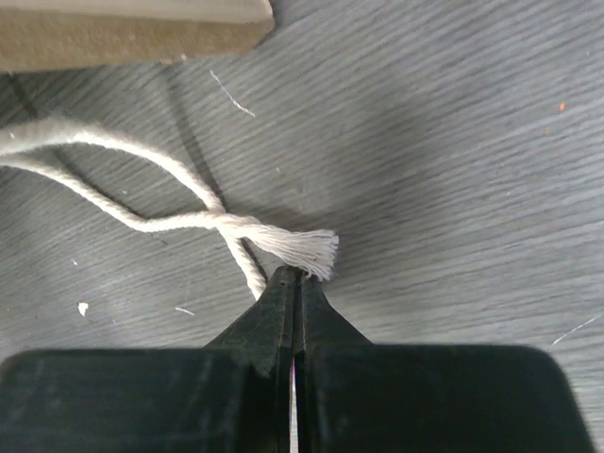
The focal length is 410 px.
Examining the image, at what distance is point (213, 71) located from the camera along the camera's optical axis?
0.131 metres

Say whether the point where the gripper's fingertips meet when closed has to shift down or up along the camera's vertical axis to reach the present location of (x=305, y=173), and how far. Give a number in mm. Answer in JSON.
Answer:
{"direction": "up", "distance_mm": 37}

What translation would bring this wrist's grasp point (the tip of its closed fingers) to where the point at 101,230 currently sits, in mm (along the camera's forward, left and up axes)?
(30, 86, 18)

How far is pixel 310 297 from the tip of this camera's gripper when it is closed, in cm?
3.7

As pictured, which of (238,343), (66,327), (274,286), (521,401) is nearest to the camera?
(521,401)

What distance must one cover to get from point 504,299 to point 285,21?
0.107 meters

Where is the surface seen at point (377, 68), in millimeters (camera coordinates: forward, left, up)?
(113, -21, 44)

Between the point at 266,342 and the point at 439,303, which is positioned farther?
the point at 439,303

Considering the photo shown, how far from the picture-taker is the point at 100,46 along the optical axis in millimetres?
67

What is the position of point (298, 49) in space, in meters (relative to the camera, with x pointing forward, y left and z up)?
(0.119, 0.001, 0.052)

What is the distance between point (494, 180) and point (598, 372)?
0.070m

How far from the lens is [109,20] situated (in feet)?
0.210

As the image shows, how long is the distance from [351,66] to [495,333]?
0.313 feet

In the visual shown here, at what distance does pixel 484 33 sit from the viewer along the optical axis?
101 mm

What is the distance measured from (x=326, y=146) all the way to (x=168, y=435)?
107 mm

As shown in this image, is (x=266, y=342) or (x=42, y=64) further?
(x=266, y=342)

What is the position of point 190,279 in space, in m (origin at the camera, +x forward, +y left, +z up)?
(0.172, 0.047, -0.022)

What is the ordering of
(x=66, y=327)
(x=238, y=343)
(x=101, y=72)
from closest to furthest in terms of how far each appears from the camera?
(x=238, y=343) → (x=101, y=72) → (x=66, y=327)

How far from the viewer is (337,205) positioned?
5.28 inches

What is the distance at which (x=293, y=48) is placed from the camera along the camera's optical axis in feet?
0.393

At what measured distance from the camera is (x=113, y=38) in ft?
0.223

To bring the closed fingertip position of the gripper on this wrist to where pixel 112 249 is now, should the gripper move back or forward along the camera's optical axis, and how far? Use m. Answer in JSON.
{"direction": "forward", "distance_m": 0.032}

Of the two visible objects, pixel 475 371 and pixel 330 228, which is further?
pixel 330 228

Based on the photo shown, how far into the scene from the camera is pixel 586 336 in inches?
4.77

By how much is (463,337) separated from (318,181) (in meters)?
0.071

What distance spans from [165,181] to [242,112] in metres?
0.044

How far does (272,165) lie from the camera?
137 millimetres
